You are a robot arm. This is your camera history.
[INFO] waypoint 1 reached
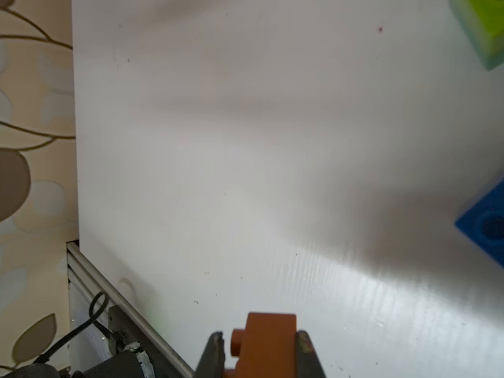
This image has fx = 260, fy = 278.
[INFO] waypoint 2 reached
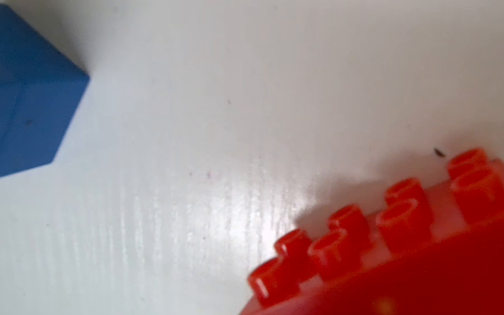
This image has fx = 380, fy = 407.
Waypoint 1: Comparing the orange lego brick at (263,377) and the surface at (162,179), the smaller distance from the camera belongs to the orange lego brick at (263,377).
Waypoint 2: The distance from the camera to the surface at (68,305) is 141 millimetres.
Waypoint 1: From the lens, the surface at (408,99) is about 123 millimetres away.
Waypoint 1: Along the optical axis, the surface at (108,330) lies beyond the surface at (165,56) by 105 millimetres.
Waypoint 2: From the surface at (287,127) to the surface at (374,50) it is 29 millimetres.
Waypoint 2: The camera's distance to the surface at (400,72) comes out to 87 millimetres.
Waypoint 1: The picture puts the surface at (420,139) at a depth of 121 millimetres.
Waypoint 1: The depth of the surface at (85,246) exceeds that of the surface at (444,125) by 313 millimetres.
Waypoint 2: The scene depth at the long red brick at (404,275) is 67 millimetres.
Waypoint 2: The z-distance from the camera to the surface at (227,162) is 108 millimetres.
